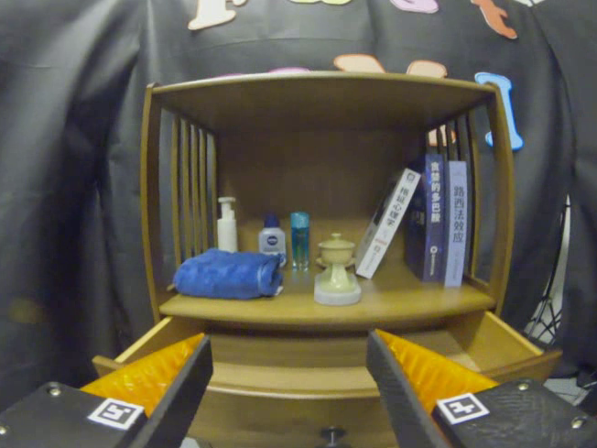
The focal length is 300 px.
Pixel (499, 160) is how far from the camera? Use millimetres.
Looks like 382mm.
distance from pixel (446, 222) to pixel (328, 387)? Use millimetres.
It's about 376mm.
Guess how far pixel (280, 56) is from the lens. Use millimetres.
The camera is 779mm from pixel (280, 56).
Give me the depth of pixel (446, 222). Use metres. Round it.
0.50m or so.
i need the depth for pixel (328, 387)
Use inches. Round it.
Somewhere near 15in.
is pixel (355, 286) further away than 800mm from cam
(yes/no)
No
